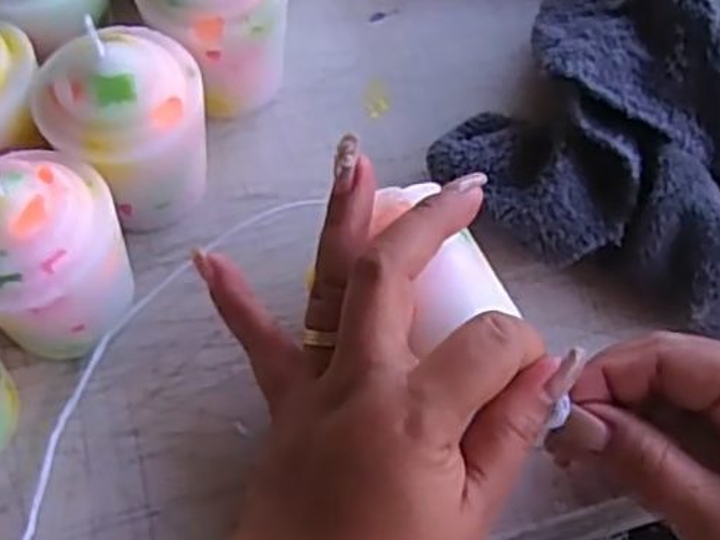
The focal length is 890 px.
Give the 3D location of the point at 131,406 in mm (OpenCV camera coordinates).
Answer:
(-81, 49, 320)

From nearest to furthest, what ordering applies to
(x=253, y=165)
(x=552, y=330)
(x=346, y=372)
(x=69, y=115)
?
(x=346, y=372)
(x=69, y=115)
(x=552, y=330)
(x=253, y=165)

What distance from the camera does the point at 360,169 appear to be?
28.0 cm

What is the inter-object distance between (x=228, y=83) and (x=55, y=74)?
0.230ft

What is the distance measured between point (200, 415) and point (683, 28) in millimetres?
230

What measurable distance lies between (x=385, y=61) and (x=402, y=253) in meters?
0.162

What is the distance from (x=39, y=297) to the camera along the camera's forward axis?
0.916 feet

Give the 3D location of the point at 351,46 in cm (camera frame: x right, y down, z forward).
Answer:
(-0.4, -10.1, 40.4)

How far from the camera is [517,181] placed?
340 mm

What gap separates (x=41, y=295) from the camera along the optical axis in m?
0.280

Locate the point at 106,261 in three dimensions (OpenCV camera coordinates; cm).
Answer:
(-8.3, -0.3, 29.7)

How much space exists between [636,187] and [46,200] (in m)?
0.203

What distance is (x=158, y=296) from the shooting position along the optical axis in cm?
34.0

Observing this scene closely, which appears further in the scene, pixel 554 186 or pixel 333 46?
pixel 333 46

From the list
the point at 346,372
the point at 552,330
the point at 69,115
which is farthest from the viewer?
the point at 552,330

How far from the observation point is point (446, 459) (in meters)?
0.254

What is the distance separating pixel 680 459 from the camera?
257 mm

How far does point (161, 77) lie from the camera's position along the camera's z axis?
12.14 inches

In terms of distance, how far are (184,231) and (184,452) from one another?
0.294 feet

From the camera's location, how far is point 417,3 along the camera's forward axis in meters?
0.420

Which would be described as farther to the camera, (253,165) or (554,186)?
(253,165)

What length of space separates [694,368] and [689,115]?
116mm
